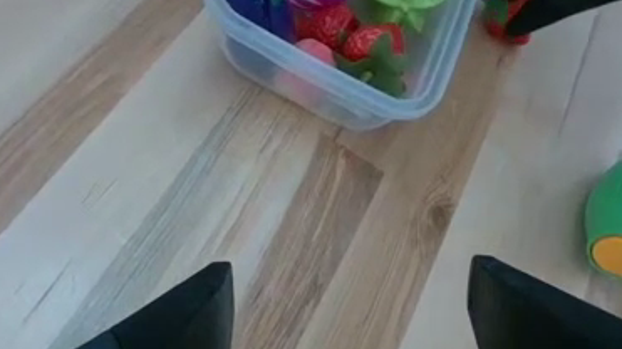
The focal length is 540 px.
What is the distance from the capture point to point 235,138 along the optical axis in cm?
27.3

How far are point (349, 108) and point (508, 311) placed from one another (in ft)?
0.585

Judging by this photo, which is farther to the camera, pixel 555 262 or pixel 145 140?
pixel 555 262

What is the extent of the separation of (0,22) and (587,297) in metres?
0.337

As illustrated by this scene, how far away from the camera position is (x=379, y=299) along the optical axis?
262 mm

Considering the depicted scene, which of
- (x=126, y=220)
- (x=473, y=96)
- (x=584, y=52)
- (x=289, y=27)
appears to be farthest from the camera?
(x=584, y=52)

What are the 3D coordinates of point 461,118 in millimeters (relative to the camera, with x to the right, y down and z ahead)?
(89, -33, 326)

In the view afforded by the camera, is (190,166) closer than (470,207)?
Yes

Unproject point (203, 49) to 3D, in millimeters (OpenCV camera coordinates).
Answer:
(-57, -66, 289)

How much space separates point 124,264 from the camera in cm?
23.1

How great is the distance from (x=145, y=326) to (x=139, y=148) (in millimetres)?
192

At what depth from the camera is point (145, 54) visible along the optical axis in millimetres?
277

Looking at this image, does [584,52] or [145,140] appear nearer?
[145,140]

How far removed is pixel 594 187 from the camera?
0.336 metres

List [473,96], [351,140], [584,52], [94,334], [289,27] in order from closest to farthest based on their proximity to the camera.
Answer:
[94,334] < [289,27] < [351,140] < [473,96] < [584,52]

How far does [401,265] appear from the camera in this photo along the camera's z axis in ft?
0.896

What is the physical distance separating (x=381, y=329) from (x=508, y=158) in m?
0.137

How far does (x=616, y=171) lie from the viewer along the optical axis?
31.5 centimetres

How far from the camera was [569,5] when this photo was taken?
32.0 centimetres

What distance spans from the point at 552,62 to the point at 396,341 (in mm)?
229

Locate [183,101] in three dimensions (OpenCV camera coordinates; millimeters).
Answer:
(-64, -36, 273)

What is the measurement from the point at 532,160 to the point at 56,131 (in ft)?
0.867

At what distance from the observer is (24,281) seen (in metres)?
0.216
